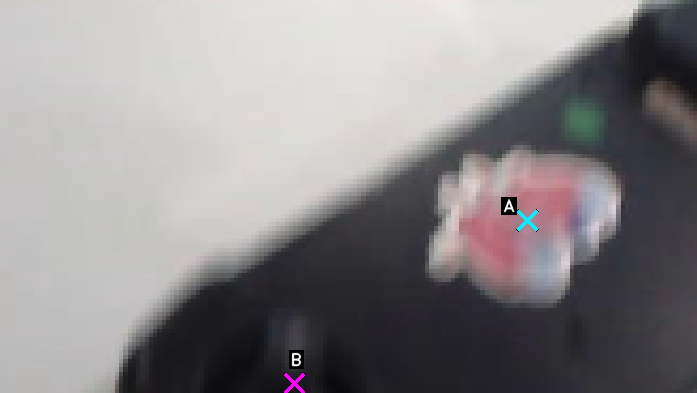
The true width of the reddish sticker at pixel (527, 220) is 40mm.
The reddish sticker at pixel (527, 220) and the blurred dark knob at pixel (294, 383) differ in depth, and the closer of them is the blurred dark knob.
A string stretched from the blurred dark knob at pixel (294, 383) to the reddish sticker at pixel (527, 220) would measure 77mm.
